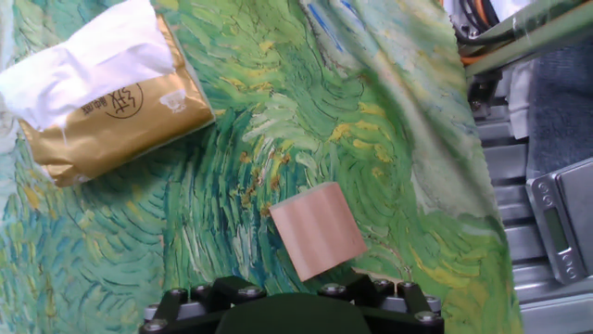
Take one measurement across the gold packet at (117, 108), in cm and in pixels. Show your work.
Real size ≈ 13.5 cm
Opposite edges: (33, 157), (190, 66)
Size in pixels = √((190 − 33)² + (157 − 66)²) = 181 px
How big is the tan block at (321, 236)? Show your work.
Real size ≈ 6.2 cm
Opposite edges: (302, 193), (334, 265)
Size in pixels = √((334 − 302)² + (265 − 193)²) = 79 px
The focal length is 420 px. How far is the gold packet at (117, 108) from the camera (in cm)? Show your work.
Depth = focal length × real size ÷ size in pixels = 420 × 13.5 ÷ 181 = 31.3 cm
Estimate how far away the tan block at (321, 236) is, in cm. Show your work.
Depth = focal length × real size ÷ size in pixels = 420 × 6.2 ÷ 79 = 33.0 cm
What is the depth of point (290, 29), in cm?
38.2
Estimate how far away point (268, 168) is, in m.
0.385
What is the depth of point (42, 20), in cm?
36.9
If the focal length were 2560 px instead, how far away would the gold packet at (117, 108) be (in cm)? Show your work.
Depth = focal length × real size ÷ size in pixels = 2560 × 13.5 ÷ 181 = 190.9 cm
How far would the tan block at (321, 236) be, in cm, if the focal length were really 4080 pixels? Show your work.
Depth = focal length × real size ÷ size in pixels = 4080 × 6.2 ÷ 79 = 320.2 cm
